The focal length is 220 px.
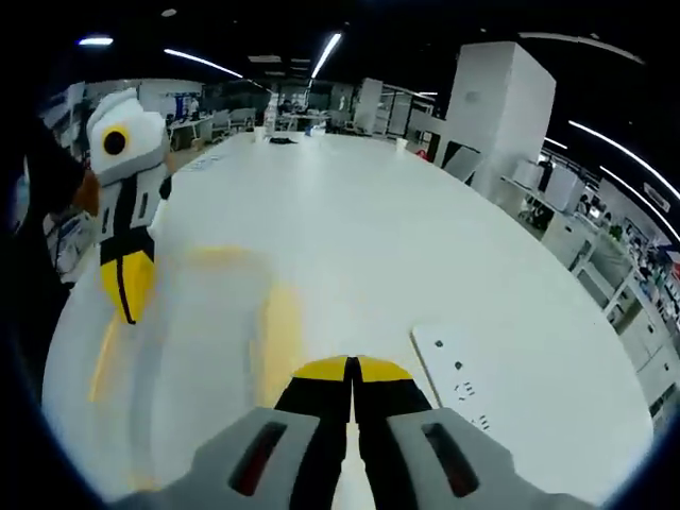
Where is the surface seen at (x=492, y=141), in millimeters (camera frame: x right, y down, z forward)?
(1641, -1372, 1984)

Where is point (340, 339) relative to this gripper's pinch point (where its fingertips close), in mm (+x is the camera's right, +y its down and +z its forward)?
(-23, 27, 92)

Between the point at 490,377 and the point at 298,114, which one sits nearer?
the point at 490,377

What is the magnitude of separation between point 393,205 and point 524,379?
0.449 metres

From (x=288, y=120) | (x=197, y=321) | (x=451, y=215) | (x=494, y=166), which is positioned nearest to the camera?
(x=197, y=321)

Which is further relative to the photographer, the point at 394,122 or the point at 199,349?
the point at 394,122

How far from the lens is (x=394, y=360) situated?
0.679ft

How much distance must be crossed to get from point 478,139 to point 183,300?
3.076m

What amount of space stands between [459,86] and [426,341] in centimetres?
362.2

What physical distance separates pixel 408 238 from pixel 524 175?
89.99 inches

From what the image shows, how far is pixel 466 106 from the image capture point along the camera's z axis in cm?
223.8

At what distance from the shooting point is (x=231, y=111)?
14.565 ft

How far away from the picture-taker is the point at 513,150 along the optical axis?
205.1 cm

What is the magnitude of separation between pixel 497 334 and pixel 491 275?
5.53 inches

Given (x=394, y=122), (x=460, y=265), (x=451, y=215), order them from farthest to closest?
(x=394, y=122) > (x=451, y=215) > (x=460, y=265)

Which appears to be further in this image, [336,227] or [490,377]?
[336,227]

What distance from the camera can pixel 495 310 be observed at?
280 mm

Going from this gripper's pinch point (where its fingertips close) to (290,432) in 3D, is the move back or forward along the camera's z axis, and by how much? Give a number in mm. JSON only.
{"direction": "back", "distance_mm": 81}

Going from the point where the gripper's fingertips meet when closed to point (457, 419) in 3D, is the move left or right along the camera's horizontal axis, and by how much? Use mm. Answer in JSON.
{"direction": "right", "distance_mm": 22}

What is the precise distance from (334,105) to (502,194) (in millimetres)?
5187

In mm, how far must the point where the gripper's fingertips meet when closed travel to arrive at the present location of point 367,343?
98

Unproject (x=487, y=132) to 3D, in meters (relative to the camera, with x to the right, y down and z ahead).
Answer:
(1.630, -1.532, 2.029)

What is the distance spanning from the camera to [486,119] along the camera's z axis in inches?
78.41

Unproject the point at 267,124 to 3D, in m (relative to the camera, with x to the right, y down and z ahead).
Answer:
(-0.482, -0.763, 1.044)

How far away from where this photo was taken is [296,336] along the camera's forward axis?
214mm

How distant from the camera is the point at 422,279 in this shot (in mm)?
316

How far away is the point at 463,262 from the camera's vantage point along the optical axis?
1.214 feet
